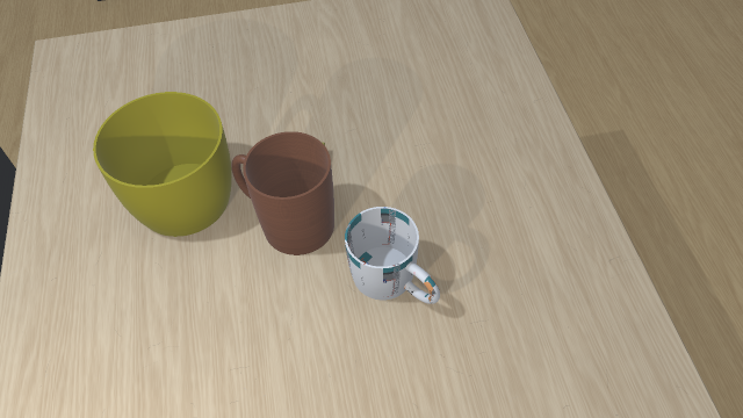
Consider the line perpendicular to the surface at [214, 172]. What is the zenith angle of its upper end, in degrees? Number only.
89
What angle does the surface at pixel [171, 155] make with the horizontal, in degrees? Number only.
76
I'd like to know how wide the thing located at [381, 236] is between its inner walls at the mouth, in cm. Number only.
7.0
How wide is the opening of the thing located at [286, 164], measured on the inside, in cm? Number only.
8.4
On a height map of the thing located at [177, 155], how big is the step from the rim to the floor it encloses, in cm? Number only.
10.6
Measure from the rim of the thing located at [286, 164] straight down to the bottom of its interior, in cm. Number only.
10.4
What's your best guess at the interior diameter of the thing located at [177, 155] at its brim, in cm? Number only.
12.9
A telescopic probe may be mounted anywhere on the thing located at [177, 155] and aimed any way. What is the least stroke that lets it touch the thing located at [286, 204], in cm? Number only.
0.6
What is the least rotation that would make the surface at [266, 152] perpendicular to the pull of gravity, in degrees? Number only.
89
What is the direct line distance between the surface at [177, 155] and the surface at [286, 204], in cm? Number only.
22.5
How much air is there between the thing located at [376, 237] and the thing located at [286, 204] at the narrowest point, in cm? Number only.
3.4
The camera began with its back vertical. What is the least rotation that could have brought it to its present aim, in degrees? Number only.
54
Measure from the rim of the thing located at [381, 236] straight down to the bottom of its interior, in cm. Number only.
6.8
